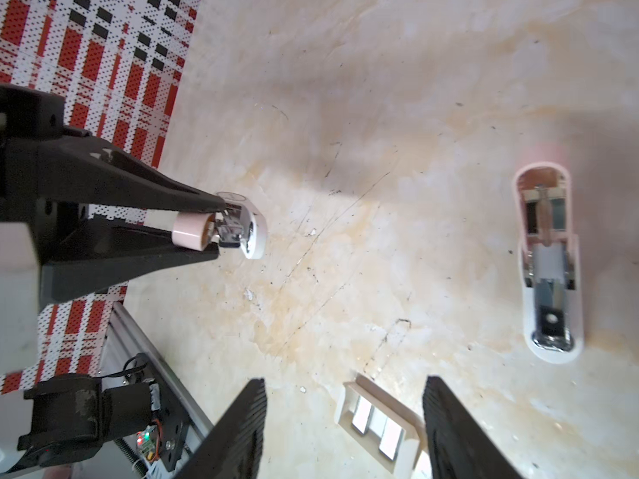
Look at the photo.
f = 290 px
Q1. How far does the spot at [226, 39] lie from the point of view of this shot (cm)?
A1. 51.9

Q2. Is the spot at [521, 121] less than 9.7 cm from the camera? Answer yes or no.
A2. No

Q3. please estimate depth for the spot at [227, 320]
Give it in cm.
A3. 38.4

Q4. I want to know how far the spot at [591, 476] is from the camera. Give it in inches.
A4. 5.5

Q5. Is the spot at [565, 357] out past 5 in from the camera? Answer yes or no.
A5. Yes

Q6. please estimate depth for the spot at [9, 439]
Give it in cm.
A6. 31.9

